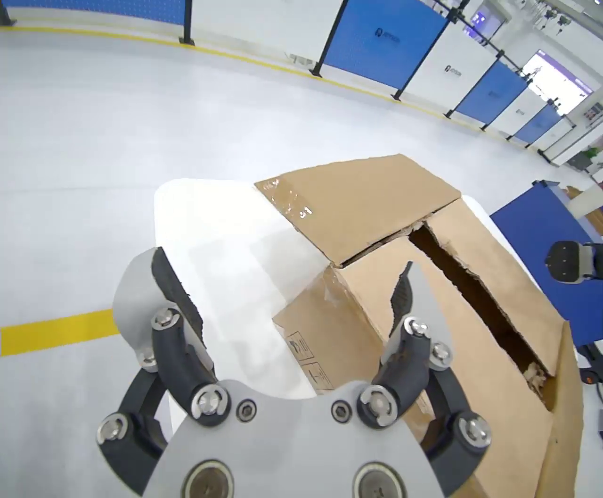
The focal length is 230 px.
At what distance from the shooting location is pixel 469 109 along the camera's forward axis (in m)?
3.82

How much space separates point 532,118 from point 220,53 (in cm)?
604.4

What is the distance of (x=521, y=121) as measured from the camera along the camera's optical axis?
416.6 centimetres

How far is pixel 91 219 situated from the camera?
2.982ft

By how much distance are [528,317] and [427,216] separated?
0.567 ft

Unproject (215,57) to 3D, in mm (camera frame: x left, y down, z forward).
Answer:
(695, -1776, 1944)

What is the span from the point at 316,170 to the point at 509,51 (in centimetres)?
551.1

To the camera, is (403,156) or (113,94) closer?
(403,156)

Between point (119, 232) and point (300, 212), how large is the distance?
3.401 ft

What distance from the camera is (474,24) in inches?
106.72

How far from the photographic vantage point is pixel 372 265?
197 millimetres

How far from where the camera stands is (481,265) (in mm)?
267

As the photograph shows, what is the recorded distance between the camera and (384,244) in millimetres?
216

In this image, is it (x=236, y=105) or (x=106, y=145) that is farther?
(x=236, y=105)

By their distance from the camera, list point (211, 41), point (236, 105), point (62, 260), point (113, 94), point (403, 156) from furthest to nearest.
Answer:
point (211, 41) > point (236, 105) > point (113, 94) > point (62, 260) > point (403, 156)

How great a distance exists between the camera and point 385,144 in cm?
230.0

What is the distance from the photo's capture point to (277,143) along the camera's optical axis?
5.348ft

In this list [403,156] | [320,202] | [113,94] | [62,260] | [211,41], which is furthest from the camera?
[211,41]

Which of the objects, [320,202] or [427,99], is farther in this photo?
[427,99]

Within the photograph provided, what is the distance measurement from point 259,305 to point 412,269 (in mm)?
228

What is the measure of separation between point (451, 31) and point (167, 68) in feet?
11.31

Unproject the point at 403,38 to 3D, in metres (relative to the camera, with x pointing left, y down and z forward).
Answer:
(-1.328, -2.576, 2.508)

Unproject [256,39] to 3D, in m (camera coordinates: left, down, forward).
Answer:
(0.359, -2.087, 2.083)
